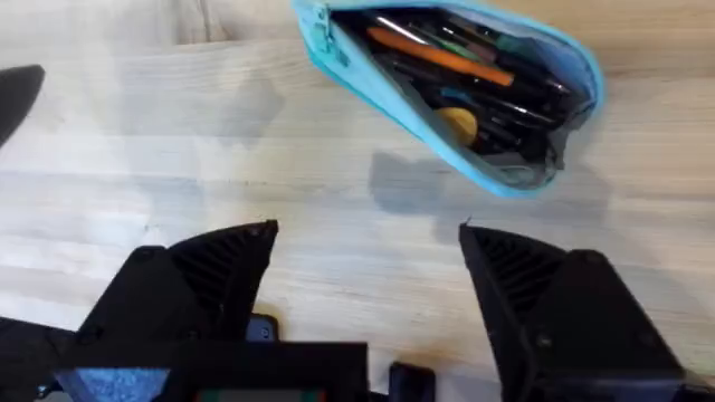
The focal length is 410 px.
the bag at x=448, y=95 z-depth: 29.9 cm
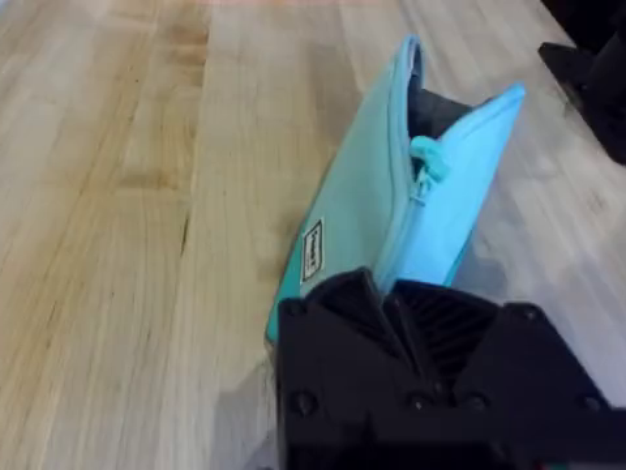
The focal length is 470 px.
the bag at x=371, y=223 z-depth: 22.2 cm
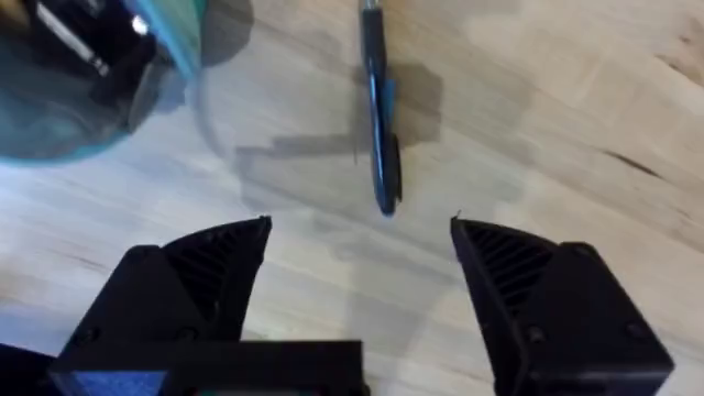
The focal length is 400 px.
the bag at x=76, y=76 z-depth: 19.8 cm
